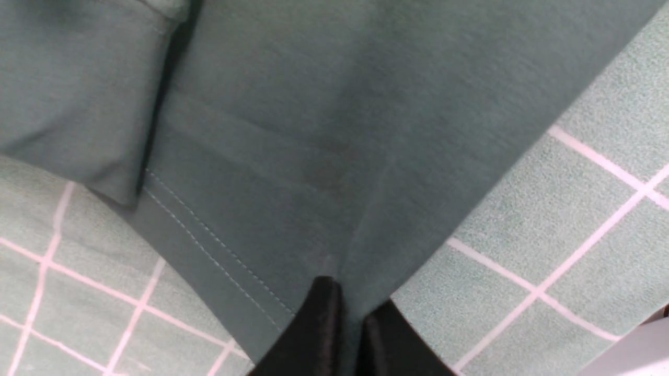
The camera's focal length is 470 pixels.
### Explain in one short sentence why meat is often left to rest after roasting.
Resting helps the meat keep its juices when it is cut.

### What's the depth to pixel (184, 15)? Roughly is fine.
~13 cm

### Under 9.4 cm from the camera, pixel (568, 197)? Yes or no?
No

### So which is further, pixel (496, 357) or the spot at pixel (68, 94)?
Pixel (496, 357)

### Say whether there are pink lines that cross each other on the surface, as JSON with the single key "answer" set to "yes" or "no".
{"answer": "yes"}

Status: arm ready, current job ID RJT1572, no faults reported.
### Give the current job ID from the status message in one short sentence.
The current job ID is RJT1572.

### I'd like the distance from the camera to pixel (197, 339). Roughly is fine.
~19 cm

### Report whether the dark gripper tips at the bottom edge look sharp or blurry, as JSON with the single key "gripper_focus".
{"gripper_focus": "blurry"}

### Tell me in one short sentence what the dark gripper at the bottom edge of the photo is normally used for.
It is used to grasp and hold objects.

